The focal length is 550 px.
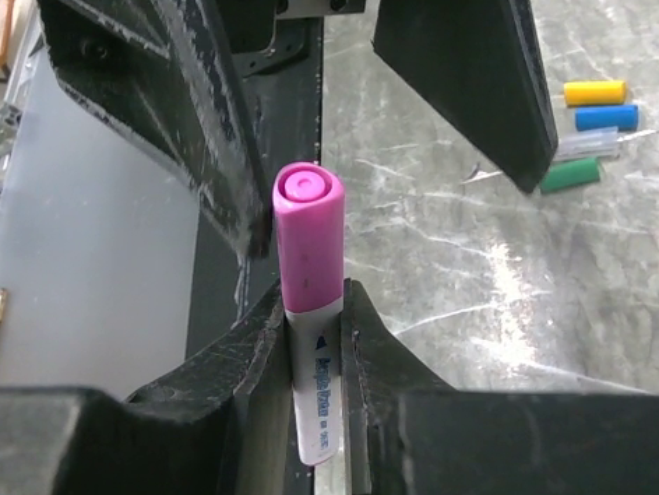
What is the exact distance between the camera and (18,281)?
605 mm

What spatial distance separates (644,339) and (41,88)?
0.78 meters

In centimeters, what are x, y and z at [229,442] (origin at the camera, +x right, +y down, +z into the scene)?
(-1.1, 2.2, 6.2)

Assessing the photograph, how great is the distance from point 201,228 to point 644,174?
322 mm

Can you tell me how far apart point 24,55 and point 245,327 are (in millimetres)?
903

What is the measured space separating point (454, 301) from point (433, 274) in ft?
0.07

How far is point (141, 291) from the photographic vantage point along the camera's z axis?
1.559ft

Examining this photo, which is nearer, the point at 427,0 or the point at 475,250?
the point at 427,0

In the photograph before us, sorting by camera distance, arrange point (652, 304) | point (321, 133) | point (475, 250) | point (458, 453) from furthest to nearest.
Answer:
point (321, 133), point (475, 250), point (652, 304), point (458, 453)

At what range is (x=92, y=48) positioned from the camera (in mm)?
132

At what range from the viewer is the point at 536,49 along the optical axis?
11.8cm

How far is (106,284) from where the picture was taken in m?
0.51

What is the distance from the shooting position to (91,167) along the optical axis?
595 mm

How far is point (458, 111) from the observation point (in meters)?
0.14

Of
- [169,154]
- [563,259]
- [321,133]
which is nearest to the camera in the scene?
[169,154]

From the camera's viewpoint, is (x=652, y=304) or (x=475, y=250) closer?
(x=652, y=304)

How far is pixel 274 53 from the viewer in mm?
467

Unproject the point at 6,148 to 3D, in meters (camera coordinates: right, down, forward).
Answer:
(-0.442, -0.135, 0.747)

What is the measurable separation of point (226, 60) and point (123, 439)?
69 millimetres

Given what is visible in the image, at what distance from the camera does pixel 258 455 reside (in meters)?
0.08

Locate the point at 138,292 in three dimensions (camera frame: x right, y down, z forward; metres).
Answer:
(-0.164, 0.039, 0.477)

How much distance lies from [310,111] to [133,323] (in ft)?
0.76

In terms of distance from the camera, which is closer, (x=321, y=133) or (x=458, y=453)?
(x=458, y=453)
